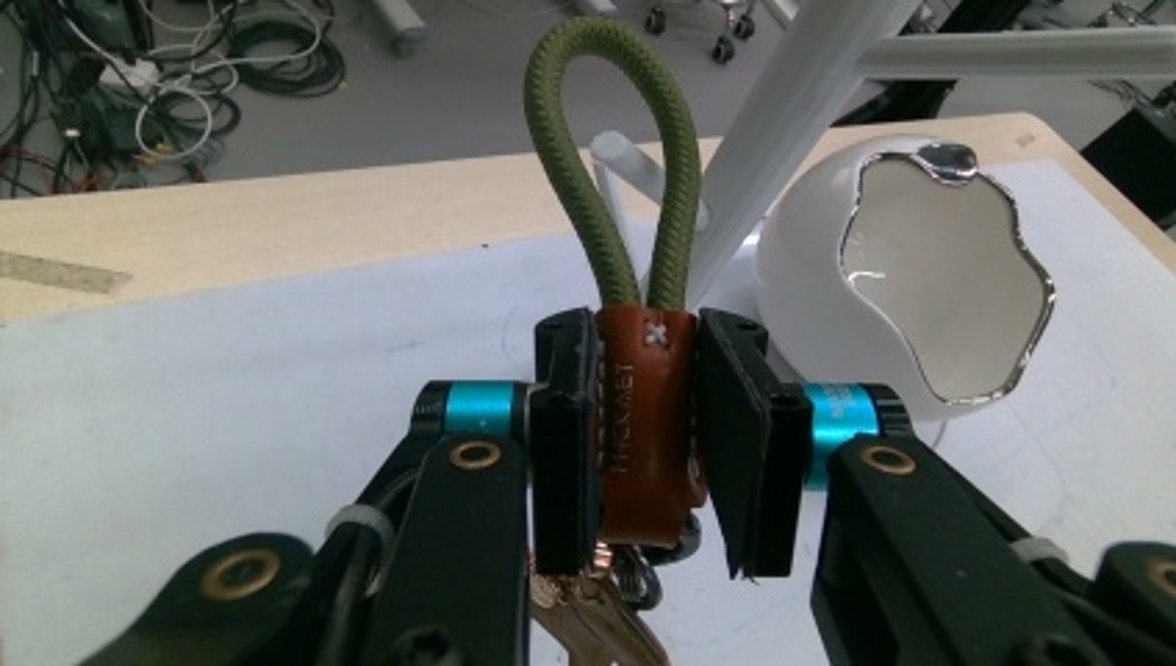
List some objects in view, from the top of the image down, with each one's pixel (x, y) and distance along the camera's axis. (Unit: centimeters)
white metal stand: [830, 48], 11.7 cm
black caster wheel: [722, 51], 180.9 cm
black cable: [323, 70], 125.8 cm
black cable: [165, 106], 106.4 cm
white ceramic vase: [900, 262], 31.6 cm

